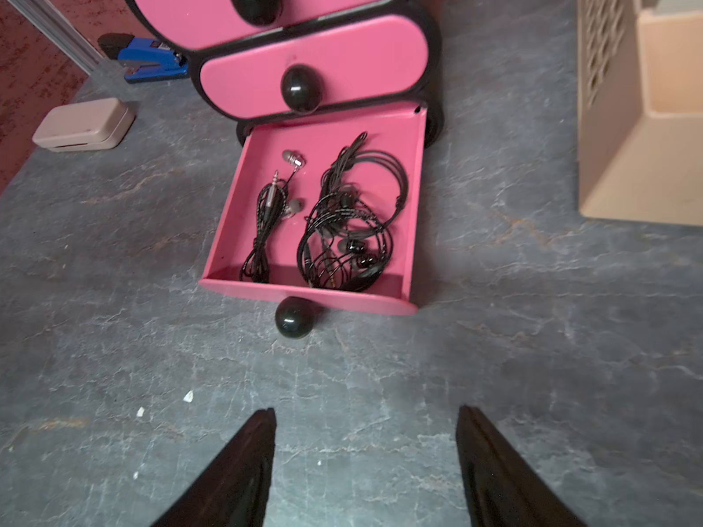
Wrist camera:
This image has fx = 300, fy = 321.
What's the approach-axis offset to the bottom drawer located at (315, 136) from the fingertips, in centimetres?
=> roughly 26.5 cm
What's the lateral misalignment of the bottom drawer located at (315, 136) relative to the jaws, in centimetres?
=> left: 5.0 cm
how far from the black knob located at (301, 79) are the gripper tips right now
In centimetres, please.
=> roughly 20.4 cm
